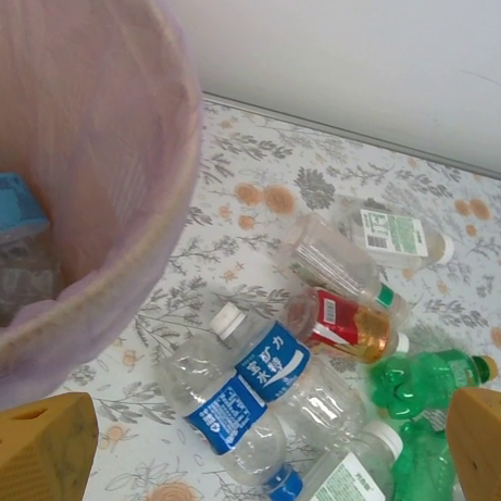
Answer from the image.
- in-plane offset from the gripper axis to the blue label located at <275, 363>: 0.3 inches to the right and 6.8 inches down
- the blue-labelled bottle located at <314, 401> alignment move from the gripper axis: 1.6 inches to the right and 8.1 inches down
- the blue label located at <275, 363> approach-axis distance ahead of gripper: 8.7 inches
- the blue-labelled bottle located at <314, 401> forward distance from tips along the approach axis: 8.4 inches
